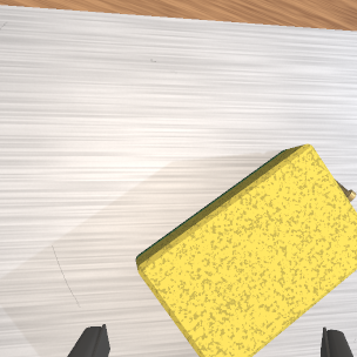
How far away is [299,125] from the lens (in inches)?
9.47

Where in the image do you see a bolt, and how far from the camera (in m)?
(349, 193), 0.238 m

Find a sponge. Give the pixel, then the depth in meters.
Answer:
(256, 259), 0.203 meters

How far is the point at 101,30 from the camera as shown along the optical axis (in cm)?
23.2

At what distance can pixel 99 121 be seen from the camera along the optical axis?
231mm

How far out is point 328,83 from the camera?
24.3 cm

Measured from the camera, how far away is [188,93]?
0.771ft

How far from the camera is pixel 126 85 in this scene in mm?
232

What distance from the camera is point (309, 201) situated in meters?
0.206

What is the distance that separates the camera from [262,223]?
203 mm
